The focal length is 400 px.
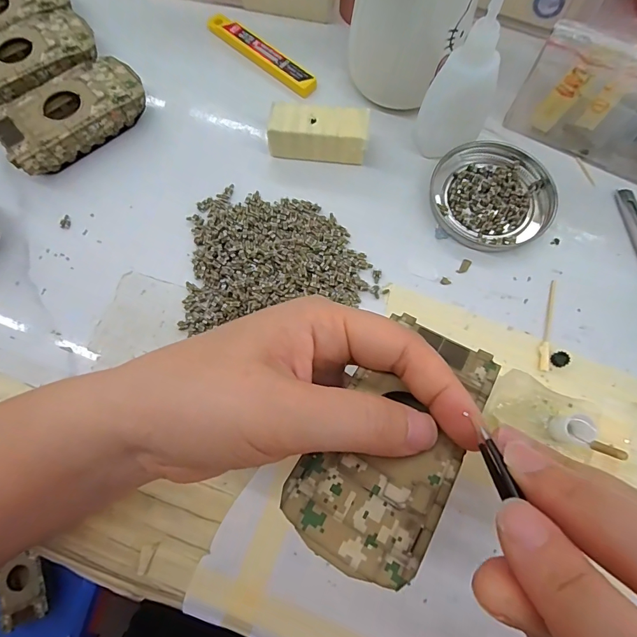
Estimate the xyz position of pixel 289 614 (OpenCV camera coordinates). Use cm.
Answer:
(-1.4, 14.8, 19.9)

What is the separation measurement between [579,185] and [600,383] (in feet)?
0.442

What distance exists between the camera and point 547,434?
191 millimetres

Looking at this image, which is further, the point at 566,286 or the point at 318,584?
the point at 566,286

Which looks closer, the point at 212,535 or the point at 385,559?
the point at 385,559

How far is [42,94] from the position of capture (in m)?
0.265

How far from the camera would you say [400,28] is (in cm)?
24.2

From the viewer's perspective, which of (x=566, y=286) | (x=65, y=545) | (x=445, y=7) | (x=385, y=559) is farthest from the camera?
(x=566, y=286)

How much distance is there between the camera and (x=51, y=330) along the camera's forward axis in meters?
0.242

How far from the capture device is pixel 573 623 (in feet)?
0.277

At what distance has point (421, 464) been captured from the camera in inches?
5.58

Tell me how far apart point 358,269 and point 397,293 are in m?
0.028

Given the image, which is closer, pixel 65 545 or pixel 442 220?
pixel 65 545

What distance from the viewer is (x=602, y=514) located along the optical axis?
97mm

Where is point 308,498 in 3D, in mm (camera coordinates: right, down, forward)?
(-3, 61, 136)

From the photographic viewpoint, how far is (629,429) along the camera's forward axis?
193mm

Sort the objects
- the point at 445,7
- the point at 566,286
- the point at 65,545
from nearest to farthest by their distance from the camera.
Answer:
the point at 65,545
the point at 445,7
the point at 566,286

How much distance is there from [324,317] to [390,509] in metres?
0.070

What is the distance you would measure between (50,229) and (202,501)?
199mm

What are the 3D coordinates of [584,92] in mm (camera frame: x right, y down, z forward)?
(161, -137, 242)

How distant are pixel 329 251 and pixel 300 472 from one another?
148mm

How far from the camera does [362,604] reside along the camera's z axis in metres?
0.199

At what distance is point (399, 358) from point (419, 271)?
117mm
